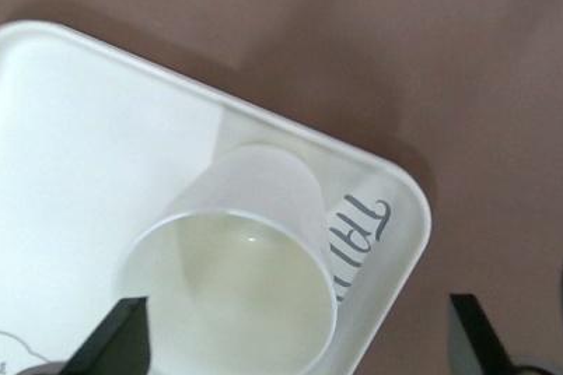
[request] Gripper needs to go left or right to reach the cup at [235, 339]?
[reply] Should be left.
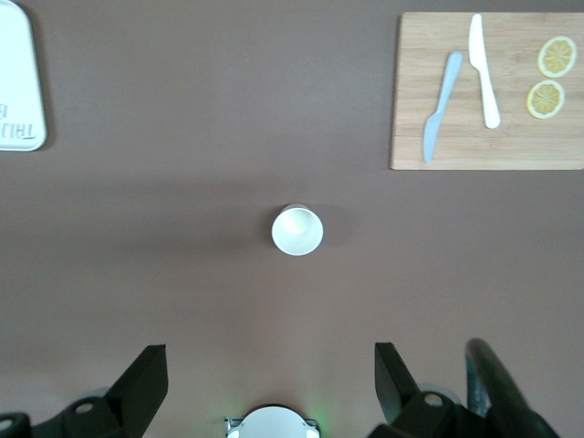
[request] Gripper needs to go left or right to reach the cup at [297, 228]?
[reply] Should be right.
